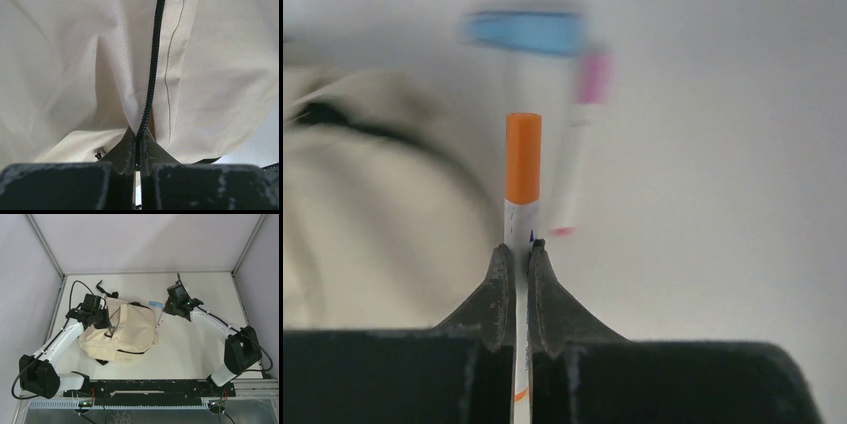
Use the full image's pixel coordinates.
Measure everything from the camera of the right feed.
To pick up the orange cap at (523, 168), how wide is it across? I need it in m. Answer in JSON. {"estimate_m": 0.012}
Determine the length of the orange cap at (523, 168). I need it in m. Answer in JSON. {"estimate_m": 0.029}
Of the orange cap at (523, 168) and the bag at (327, 203), which lies nearer to the camera? Answer in JSON. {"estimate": "orange cap"}
